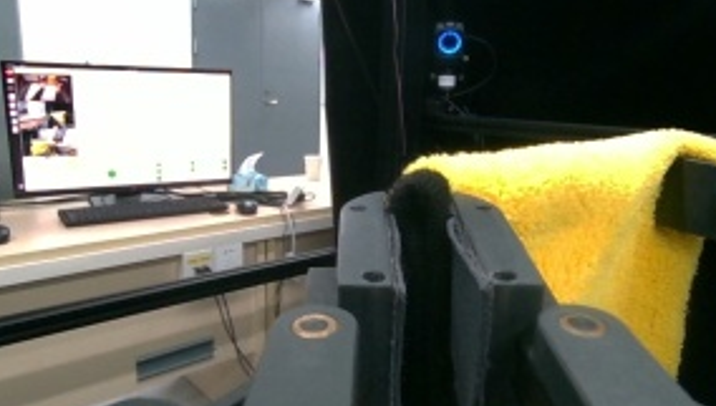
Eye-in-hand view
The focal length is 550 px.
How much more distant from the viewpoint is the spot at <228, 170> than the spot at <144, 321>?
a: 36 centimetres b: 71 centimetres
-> a
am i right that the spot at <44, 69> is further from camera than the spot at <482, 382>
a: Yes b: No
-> a
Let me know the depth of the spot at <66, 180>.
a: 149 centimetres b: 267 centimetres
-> a
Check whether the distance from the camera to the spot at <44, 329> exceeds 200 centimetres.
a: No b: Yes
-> a
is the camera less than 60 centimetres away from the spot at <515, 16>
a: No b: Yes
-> a
